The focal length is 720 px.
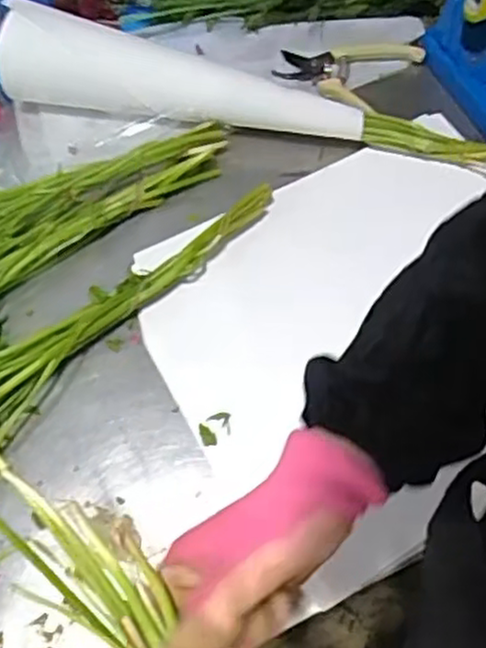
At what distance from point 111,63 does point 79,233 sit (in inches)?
7.85

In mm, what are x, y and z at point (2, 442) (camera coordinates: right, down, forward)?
(-218, 107, 655)

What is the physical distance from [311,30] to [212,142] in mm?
208

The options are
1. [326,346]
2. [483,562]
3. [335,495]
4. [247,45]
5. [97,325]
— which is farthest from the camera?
[247,45]

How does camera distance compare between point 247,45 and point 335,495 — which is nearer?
point 335,495

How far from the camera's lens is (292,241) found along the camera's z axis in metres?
0.778

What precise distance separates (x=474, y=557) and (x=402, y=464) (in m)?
0.154

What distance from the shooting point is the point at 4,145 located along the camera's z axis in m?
0.809

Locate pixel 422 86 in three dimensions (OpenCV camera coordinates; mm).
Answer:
(214, -284, 852)

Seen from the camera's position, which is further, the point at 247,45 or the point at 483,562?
the point at 247,45

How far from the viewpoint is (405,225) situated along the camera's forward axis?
2.615 ft

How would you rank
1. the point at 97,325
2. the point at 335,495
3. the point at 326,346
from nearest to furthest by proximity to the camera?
the point at 335,495, the point at 97,325, the point at 326,346

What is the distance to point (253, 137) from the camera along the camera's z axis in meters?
0.805

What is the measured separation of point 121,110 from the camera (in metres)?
0.812

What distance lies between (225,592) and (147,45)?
66.0 centimetres

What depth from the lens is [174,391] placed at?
674 millimetres

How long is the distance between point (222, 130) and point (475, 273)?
48.6 centimetres

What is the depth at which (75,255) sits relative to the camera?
2.416ft

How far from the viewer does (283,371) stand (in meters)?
0.715

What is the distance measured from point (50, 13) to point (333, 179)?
368mm

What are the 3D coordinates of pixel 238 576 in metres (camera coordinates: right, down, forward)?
(-0.002, 0.110, 0.317)

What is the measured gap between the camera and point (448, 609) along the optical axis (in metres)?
0.471

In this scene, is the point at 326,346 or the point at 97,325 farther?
the point at 326,346
